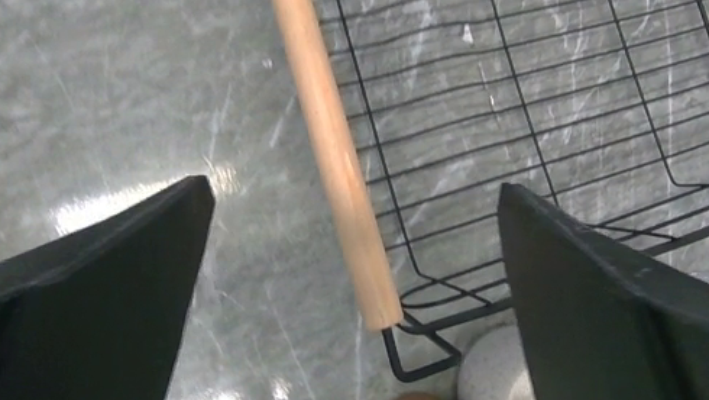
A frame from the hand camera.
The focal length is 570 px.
1. Which way is the speckled cup near (495, 383) from the gripper, left or right?
right
2. Quick check: fingertips to the speckled cup near (495, 383), along the approach axis, how far (inches)? Just the number.
1.1
